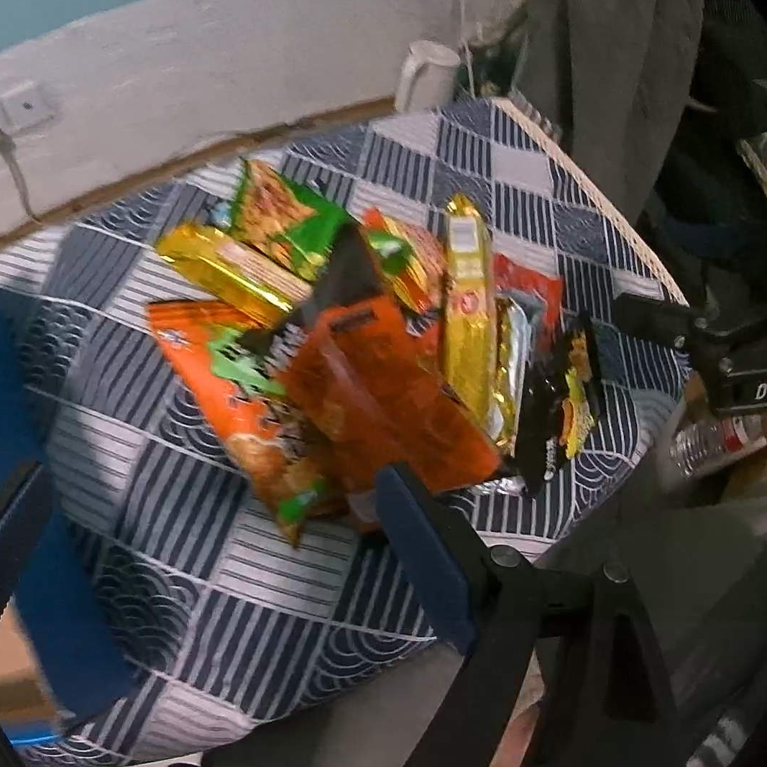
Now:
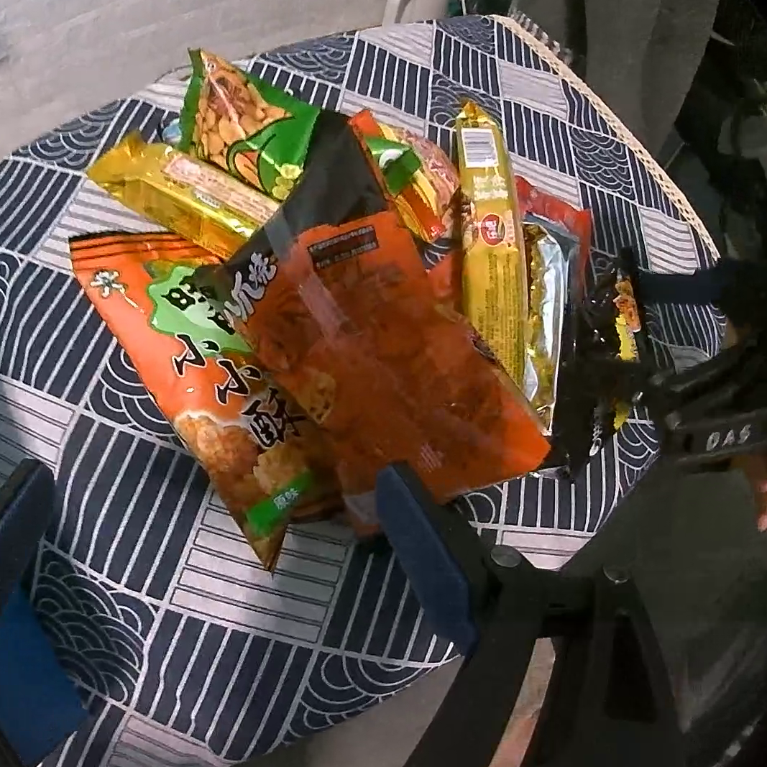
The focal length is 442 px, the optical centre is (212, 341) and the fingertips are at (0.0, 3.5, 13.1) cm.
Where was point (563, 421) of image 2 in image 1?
[523, 451]
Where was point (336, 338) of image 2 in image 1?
[345, 384]
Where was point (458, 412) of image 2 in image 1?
[430, 437]
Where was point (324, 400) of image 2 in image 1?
[336, 424]
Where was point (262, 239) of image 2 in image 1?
[298, 315]
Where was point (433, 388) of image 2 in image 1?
[413, 420]
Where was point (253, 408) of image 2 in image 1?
[285, 433]
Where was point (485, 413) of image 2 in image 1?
[450, 439]
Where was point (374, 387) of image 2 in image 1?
[371, 419]
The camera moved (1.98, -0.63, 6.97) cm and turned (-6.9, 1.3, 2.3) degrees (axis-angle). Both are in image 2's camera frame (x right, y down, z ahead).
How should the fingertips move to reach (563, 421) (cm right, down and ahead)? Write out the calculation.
Match in image 1: (523, 451)
Lens distortion: too large to triangulate
Depth ~ 16.6 cm
Right of the camera ~ 17.6 cm
Down from the camera ~ 4.0 cm
Offset = (right, down, depth) - fingertips = (17.6, 4.0, 16.6) - (0.0, 3.5, 13.1) = (17.6, 0.5, 3.5) cm
Between the fingers? no
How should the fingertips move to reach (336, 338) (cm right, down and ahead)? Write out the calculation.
Match in image 1: (345, 384)
Lens distortion: too large to triangulate
Depth ~ 13.5 cm
Right of the camera = (x - centre x) * depth / focal length = (336 - 212) * 13.5 / 442 = 3.8 cm
Down from the camera = (y - centre y) * depth / focal length = (338 - 341) * 13.5 / 442 = -0.1 cm
Offset = (right, down, depth) - fingertips = (3.8, -0.1, 13.5) - (0.0, 3.5, 13.1) = (3.8, -3.6, 0.4) cm
Between the fingers? no
